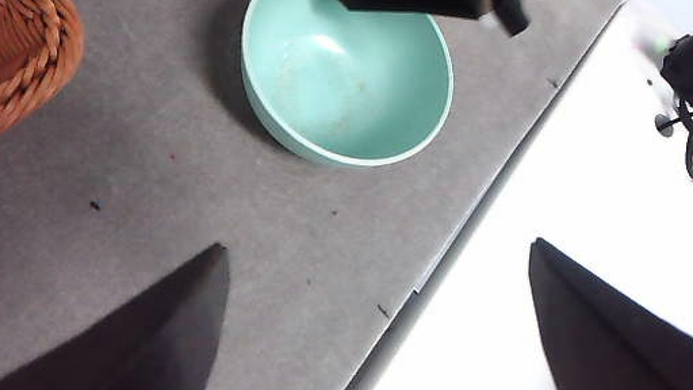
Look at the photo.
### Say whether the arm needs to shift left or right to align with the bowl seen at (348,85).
left

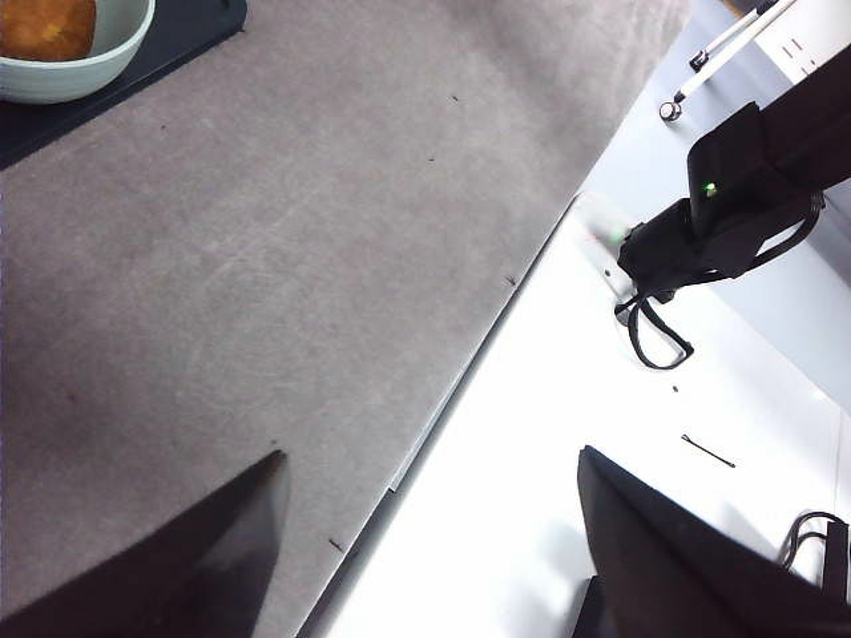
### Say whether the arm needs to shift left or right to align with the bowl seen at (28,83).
left

